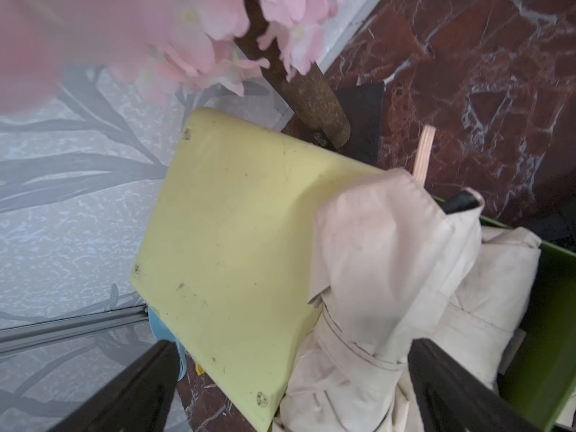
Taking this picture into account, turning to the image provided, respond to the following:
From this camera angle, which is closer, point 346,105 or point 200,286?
point 200,286

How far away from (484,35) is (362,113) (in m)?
0.175

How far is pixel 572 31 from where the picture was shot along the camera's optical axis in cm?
27.5

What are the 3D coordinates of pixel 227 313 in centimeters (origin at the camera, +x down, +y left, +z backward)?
(7.1, 4.7, -19.0)

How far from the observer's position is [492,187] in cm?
29.5

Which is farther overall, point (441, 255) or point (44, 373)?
point (44, 373)

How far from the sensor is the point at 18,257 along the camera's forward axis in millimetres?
375

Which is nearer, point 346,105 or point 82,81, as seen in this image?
point 82,81

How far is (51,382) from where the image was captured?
0.457 m

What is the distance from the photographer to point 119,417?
66mm

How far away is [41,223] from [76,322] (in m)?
0.265

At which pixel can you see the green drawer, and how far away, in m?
(565, 317), 0.135 m

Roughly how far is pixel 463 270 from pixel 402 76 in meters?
0.346

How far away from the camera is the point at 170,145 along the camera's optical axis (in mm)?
405

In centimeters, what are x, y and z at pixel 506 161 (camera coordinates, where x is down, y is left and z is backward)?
(-6.3, -26.9, -29.1)

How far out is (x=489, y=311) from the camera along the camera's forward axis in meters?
0.135

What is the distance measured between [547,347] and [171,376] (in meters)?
0.199

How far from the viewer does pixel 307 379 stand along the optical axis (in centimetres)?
13.7
